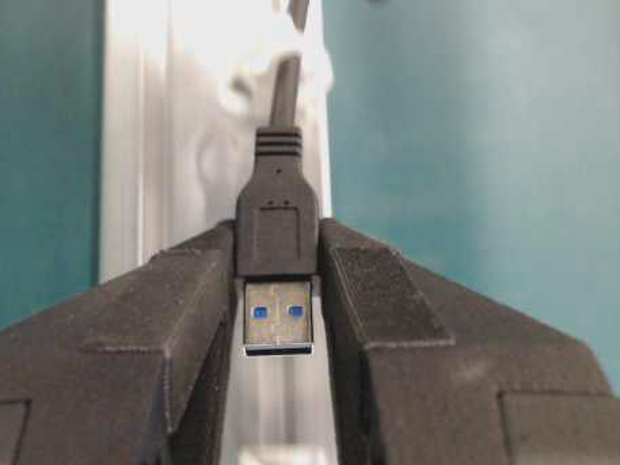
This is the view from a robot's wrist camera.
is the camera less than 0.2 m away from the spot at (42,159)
No.
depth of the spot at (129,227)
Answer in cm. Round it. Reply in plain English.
The spot at (129,227) is at a depth of 23 cm.
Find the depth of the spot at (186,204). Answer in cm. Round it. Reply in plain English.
In camera coordinates, the spot at (186,204) has a depth of 23 cm.
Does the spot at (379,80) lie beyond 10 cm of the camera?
Yes.
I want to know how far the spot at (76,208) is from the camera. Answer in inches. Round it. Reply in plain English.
The estimated depth of the spot at (76,208) from the camera is 10 in.
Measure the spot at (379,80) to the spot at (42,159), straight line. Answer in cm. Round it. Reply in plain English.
The Euclidean distance from the spot at (379,80) to the spot at (42,159) measures 10 cm.
